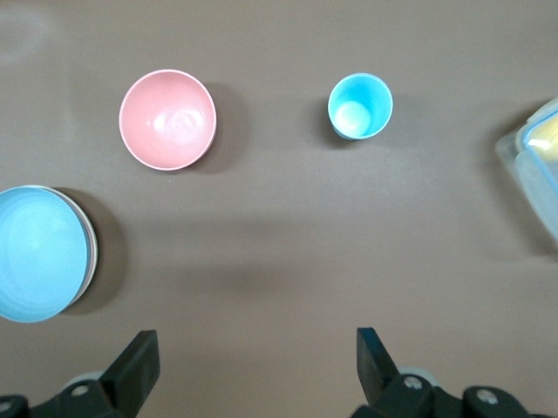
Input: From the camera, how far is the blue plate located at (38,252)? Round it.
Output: 0.51 m.
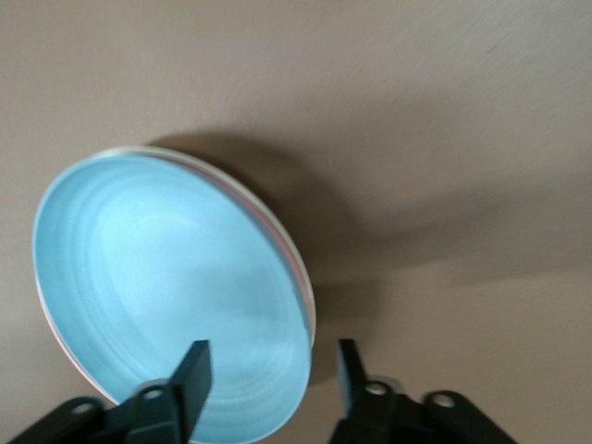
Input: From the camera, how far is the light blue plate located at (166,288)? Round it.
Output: 0.24 m.
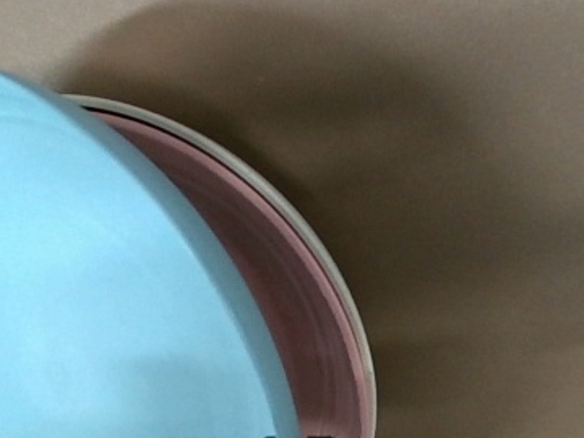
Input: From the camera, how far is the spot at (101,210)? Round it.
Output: 0.18 m.
